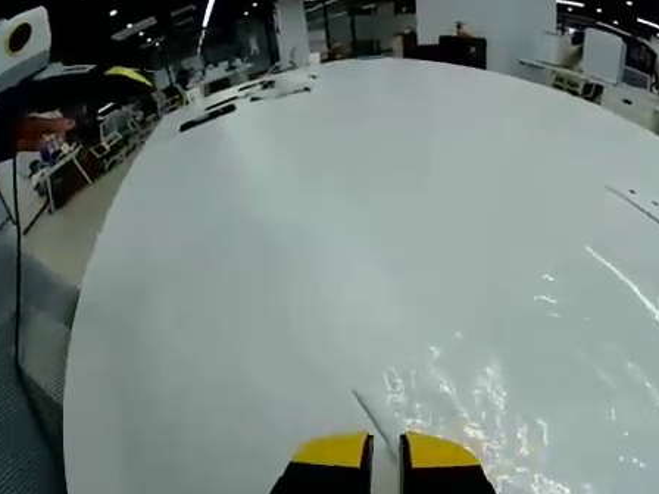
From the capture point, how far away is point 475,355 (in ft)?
0.472

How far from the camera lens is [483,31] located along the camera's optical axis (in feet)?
6.234

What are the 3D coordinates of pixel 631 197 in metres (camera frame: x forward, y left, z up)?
(0.231, -0.344, 0.073)

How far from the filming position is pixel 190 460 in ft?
0.406

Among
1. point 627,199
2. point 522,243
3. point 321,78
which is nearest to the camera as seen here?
point 522,243

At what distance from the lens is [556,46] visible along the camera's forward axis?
150.6 centimetres

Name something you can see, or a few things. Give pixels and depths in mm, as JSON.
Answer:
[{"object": "resealable bag", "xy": [580, 391], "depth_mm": 109}, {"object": "white counter", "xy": [350, 202], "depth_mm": 279}]

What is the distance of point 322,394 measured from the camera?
0.145 meters

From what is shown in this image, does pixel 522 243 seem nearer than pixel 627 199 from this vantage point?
Yes

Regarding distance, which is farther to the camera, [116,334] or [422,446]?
[116,334]

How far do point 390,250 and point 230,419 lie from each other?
0.154 metres

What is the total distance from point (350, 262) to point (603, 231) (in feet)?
0.748

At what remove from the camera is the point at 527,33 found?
5.724 feet

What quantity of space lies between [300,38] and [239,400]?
6.338 m

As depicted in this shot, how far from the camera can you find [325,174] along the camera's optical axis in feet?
1.094

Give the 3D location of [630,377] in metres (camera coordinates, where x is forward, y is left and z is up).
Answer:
(0.102, -0.169, -0.070)

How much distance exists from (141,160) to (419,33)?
9.668ft

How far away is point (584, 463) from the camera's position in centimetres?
8.0
